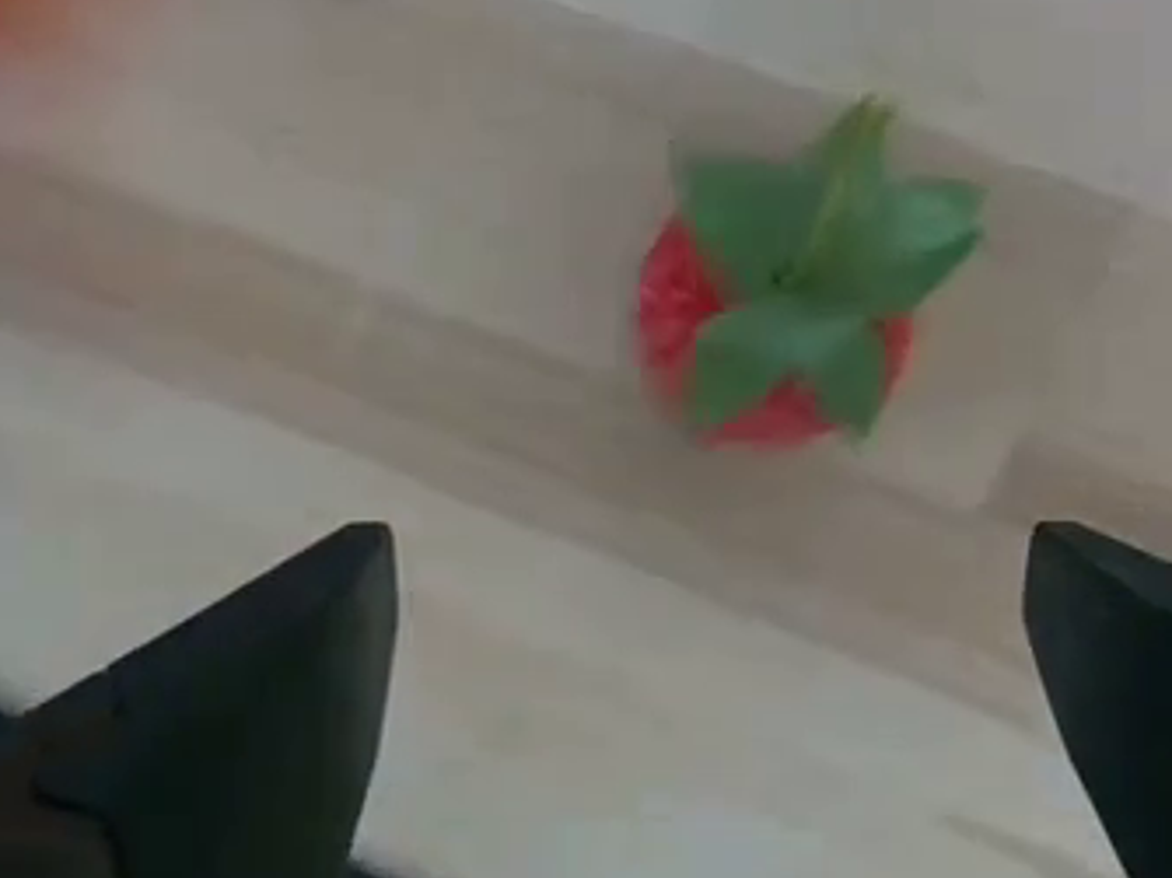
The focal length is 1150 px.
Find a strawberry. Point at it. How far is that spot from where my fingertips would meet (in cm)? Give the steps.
Where the fingertips would meet: pixel (746, 574), depth ≈ 10.9 cm
Strawberry: pixel (806, 246), depth ≈ 11.6 cm
Forward = object depth - fingertip depth = 11.6 - 10.9 = 0.7 cm
Right of the fingertips ≈ 0.7 cm
Down from the fingertips ≈ -3.2 cm
Total distance = √(forward² + right² + down²) = √(0.7² + 0.7² + (-3.2)²) = 3.3 cm
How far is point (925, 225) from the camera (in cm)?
11.7
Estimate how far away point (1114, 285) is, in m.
0.138
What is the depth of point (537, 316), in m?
0.155
